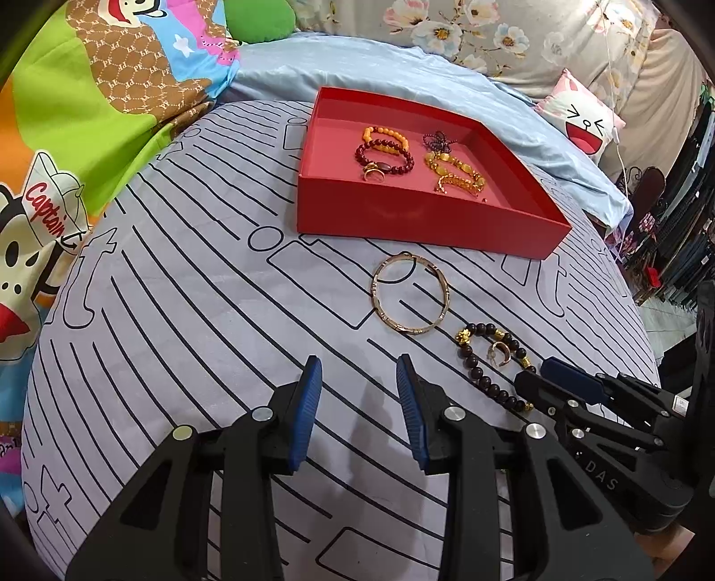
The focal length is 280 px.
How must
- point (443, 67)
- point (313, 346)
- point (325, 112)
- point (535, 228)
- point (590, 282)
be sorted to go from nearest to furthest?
1. point (313, 346)
2. point (535, 228)
3. point (590, 282)
4. point (325, 112)
5. point (443, 67)

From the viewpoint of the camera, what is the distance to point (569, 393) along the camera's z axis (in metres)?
0.114

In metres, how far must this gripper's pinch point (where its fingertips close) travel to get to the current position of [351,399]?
0.026

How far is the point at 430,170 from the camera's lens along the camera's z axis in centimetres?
28.9

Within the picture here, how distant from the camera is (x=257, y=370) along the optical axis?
13.8 centimetres

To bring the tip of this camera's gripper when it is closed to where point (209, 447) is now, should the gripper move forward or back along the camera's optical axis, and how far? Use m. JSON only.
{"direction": "back", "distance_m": 0.066}

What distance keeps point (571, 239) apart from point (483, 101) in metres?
0.515

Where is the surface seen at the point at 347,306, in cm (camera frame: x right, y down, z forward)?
(-0.6, 1.0, 17.0)

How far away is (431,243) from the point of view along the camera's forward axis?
0.692ft

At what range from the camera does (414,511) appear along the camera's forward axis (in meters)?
0.107

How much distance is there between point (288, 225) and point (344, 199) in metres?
0.054

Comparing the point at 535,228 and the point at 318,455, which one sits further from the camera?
the point at 535,228

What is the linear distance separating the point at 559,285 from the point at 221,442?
297 millimetres

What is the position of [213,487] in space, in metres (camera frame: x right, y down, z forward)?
(-0.072, 0.098, 0.096)

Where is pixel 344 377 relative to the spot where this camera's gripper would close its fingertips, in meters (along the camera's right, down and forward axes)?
(-0.007, 0.013, 0.015)

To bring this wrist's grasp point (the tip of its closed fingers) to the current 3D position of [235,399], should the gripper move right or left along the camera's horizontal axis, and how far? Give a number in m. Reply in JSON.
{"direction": "left", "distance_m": 0.064}

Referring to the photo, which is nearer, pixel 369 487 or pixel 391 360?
pixel 369 487

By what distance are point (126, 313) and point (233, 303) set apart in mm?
79

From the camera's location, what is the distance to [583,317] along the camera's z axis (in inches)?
8.14

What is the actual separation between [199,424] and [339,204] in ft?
0.510

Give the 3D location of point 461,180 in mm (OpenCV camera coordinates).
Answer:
(116, -122, 274)

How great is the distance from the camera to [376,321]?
16.8 centimetres

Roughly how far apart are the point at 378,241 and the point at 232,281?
109 millimetres

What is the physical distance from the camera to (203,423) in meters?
0.115

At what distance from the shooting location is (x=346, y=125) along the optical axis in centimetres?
31.8

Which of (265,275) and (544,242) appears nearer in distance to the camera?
(265,275)

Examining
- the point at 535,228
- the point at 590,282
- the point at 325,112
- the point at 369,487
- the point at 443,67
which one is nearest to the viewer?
the point at 369,487
